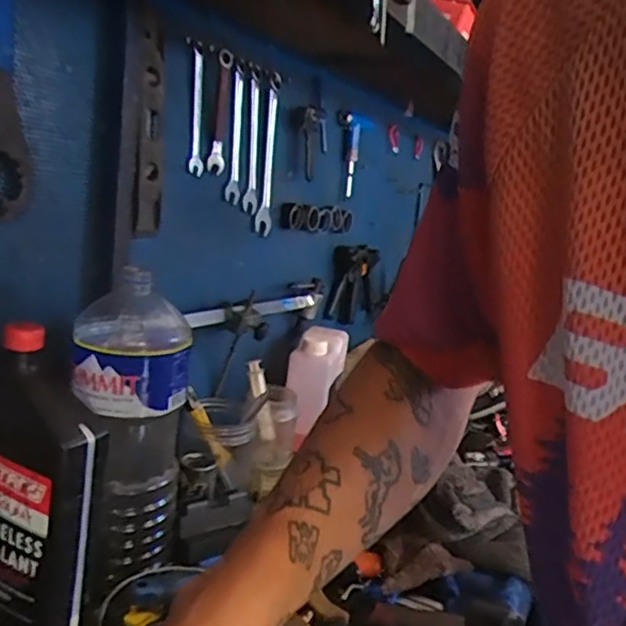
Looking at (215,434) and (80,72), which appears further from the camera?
(215,434)

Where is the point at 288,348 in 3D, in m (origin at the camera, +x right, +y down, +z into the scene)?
(-0.040, 0.058, 1.010)

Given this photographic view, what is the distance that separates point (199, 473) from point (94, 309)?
0.242 meters

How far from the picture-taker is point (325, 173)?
999 millimetres

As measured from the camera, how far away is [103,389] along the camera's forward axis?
0.523 m

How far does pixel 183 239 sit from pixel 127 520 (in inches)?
12.81

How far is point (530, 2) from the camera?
0.261 metres

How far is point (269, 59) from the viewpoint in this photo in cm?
83.1

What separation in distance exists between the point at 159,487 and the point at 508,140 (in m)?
0.450

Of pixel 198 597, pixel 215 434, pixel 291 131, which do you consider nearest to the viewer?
pixel 198 597

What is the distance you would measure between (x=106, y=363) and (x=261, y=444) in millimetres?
351

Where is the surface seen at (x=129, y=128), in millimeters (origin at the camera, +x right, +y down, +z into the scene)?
(-181, -182, 607)

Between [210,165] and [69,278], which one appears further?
[210,165]

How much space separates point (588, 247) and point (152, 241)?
518mm

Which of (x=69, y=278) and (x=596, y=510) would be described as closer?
(x=596, y=510)

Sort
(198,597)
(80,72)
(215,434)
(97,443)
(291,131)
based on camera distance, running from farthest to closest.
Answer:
1. (291,131)
2. (215,434)
3. (80,72)
4. (97,443)
5. (198,597)

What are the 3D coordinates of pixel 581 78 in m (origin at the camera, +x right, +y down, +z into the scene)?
(0.105, -0.092, 0.241)

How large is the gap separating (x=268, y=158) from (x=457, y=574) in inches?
22.85

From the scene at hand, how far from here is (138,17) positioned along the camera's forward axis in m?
0.598

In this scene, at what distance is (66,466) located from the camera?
1.558 ft

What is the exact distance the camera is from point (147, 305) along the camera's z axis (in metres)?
0.564

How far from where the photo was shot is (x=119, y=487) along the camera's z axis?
1.814 ft

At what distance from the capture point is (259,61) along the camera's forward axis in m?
0.806
